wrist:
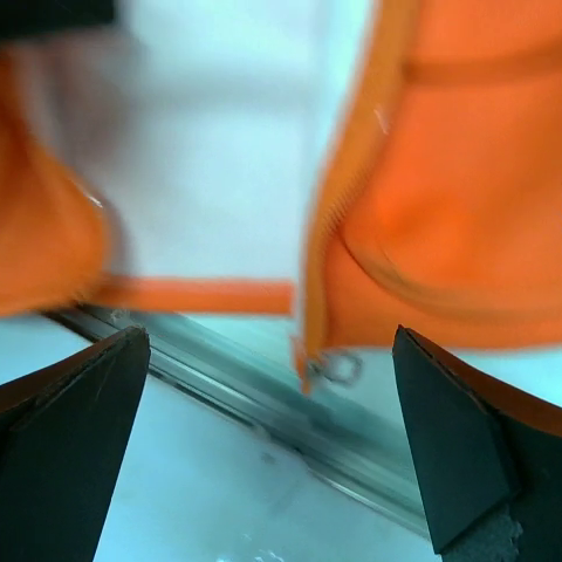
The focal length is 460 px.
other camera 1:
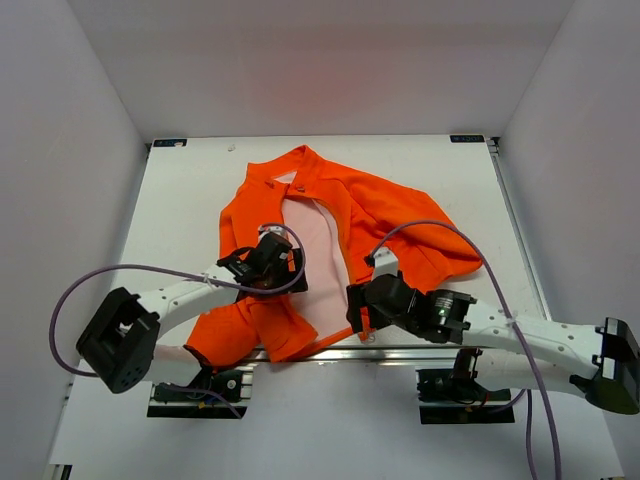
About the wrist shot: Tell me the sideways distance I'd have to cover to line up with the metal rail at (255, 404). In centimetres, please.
1.3 cm left.
